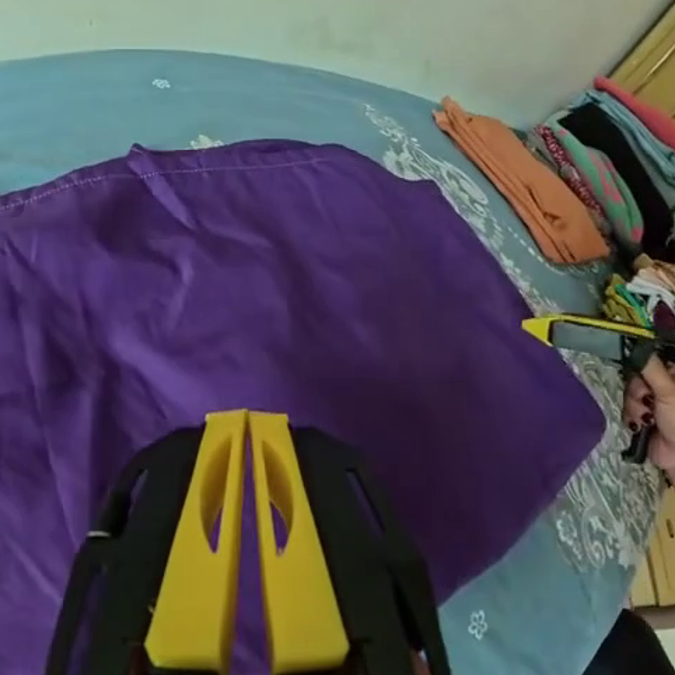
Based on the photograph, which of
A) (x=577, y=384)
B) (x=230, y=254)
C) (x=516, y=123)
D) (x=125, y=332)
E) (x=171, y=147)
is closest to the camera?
(x=125, y=332)

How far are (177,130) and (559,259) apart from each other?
89.6cm

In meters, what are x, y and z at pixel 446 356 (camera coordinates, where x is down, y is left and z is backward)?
(0.019, -0.133, -0.481)

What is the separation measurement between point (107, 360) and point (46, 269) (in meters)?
0.111

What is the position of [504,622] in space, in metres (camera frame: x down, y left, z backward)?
(0.313, -0.219, -0.368)

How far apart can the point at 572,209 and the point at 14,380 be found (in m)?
1.276

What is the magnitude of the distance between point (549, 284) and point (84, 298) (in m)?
0.911

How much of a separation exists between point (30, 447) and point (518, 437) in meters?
0.540

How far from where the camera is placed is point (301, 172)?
1.740 ft

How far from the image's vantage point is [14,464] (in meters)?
0.215

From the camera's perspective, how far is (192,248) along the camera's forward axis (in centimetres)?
39.3

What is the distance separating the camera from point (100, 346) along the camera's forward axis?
0.297 m

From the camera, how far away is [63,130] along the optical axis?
17.09 inches

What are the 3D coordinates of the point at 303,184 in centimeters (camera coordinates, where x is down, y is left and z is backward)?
(-20.7, 3.9, -52.1)

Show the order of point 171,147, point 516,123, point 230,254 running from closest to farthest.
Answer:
point 230,254 → point 171,147 → point 516,123

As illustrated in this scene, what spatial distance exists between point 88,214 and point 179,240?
0.101 meters

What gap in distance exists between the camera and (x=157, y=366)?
1.035 feet

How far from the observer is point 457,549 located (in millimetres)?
352

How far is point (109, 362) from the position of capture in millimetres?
296

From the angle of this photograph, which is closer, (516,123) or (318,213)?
(318,213)

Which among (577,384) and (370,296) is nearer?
(370,296)

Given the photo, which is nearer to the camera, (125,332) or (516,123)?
(125,332)

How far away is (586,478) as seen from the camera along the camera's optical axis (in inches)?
22.95
